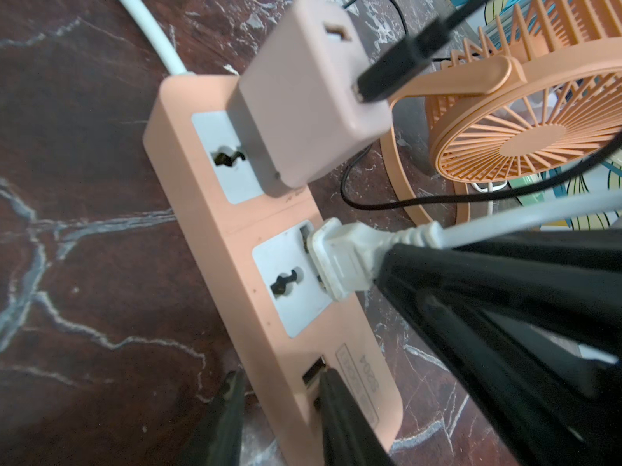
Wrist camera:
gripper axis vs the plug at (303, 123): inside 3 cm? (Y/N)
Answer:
N.
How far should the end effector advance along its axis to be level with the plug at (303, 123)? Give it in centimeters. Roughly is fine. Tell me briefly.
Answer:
The axial distance from the jaws to the plug at (303, 123) is 2 cm.
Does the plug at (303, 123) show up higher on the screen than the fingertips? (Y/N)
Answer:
Y.
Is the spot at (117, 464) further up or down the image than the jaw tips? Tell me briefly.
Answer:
The spot at (117, 464) is further down in the image.
